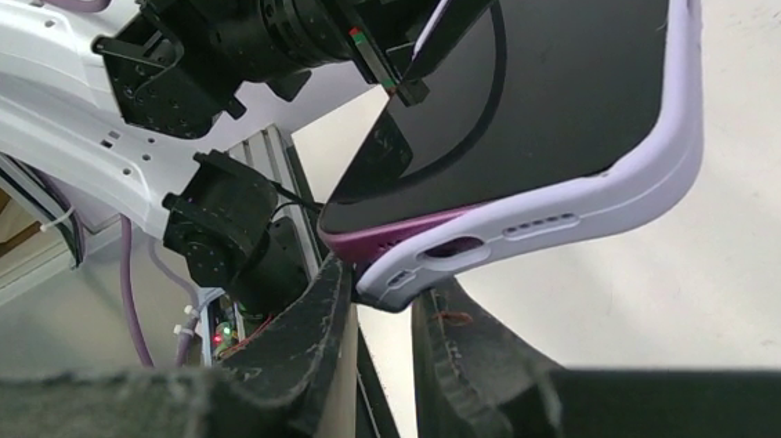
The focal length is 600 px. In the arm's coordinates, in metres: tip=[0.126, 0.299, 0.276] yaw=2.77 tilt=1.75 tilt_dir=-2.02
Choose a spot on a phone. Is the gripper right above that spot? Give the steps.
Phone: pixel (541, 154)
Where the gripper would land: (388, 257)
Offset right in the image ≈ 0.044 m
Offset up in the image ≈ -0.018 m (measured in the arm's xy plane; from this camera angle, the point appears above the landing spot)
Image right, in the arm's axes = (cos(yaw), sin(yaw)) = (cos(2.77), sin(2.77)) = (-0.932, 0.363)
Image up, in the arm's axes = (-sin(yaw), cos(yaw)) = (-0.363, -0.932)
Move = offset right × image right + offset up × image up = 0.044 × (-0.932, 0.363) + (-0.018) × (-0.363, -0.932) = (-0.034, 0.033) m
Goal = tip + move = (0.126, 0.299) + (-0.034, 0.033) = (0.092, 0.332) m
Distance to move = √((-0.034)² + 0.033²) = 0.047 m
Lined up (within 0.02 m)? 0.047 ≥ 0.02, so no
